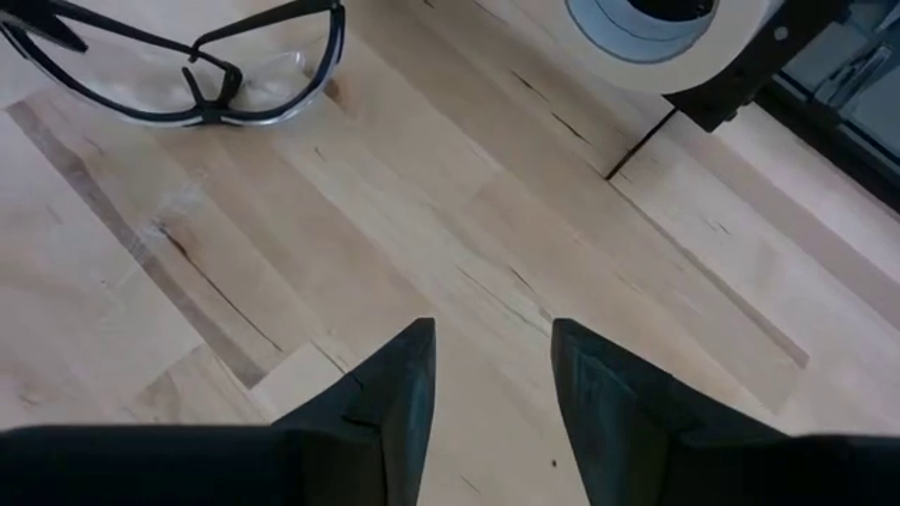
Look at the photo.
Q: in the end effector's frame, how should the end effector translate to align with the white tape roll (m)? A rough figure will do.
right 0.09 m / up 0.07 m
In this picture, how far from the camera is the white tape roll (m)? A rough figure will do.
0.23 m
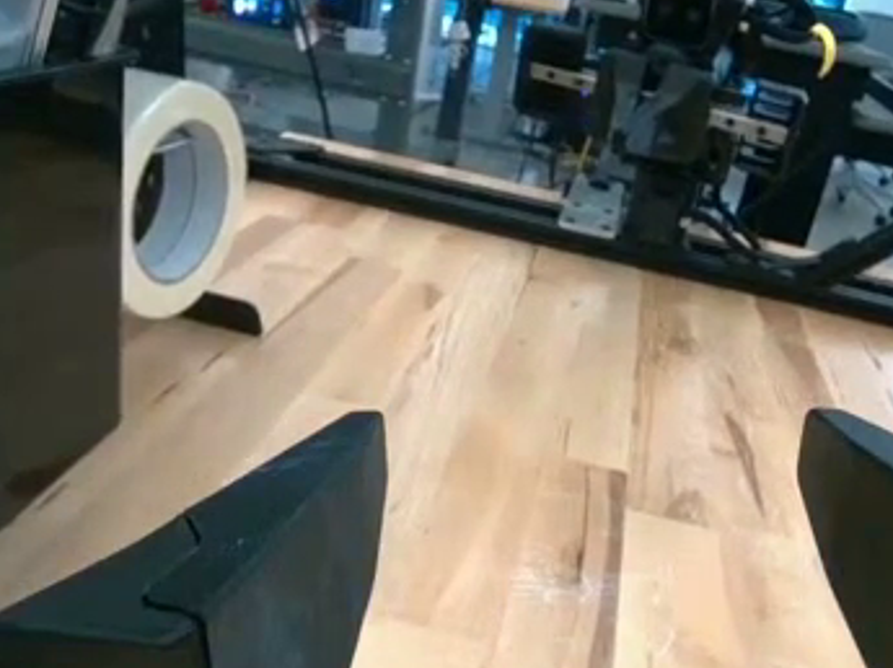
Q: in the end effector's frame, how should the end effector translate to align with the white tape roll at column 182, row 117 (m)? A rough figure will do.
left 0.17 m / up 0.01 m
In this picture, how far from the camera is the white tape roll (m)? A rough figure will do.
0.38 m
